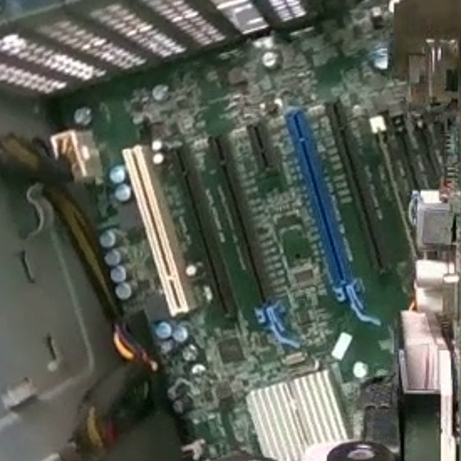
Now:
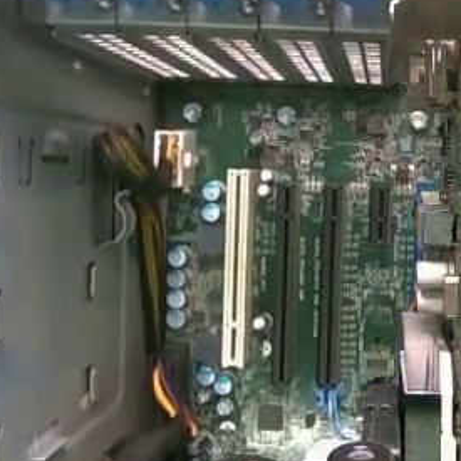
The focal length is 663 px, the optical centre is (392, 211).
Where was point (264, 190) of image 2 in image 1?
[158, 158]
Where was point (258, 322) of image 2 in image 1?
[190, 270]
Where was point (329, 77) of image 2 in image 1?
[180, 48]
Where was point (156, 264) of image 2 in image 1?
[91, 248]
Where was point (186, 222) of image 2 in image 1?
[109, 209]
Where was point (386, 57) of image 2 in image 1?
[193, 4]
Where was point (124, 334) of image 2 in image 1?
[79, 311]
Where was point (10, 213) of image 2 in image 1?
out of view
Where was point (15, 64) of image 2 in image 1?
out of view
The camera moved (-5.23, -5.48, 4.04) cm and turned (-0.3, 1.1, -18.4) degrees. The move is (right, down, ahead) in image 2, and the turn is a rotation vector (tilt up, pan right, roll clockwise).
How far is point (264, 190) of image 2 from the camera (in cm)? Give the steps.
Match in image 1: (158, 158)
Lens distortion: small
With the camera's turn undone = (158, 158) rotated by (0.3, -1.1, 18.4) degrees = (173, 80)
Shift in y = 80 - 190 = -110 px
Pixels from centre = 80 - 211 = -131 px
Depth = (focal length * move down - pixels from centre * move ahead) / shift = (663 * (-5.48) - (-131) * 4.04) / (-110) = (-3633.24 - (-529.24)) / (-110) = -3104 / (-110) = 28.2 cm
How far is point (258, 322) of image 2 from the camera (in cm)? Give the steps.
Match in image 1: (190, 270)
Lens distortion: small
With the camera's turn undone = (190, 270) rotated by (0.3, -1.1, 18.4) degrees = (168, 198)
Shift in y = 198 - 322 = -124 px
Pixels from centre = 198 - 211 = -13 px
Depth = (focal length * move down - pixels from centre * move ahead) / shift = (663 * (-5.48) - (-13) * 4.04) / (-124) = (-3633.24 - (-52.52)) / (-124) = -3580.72 / (-124) = 28.9 cm
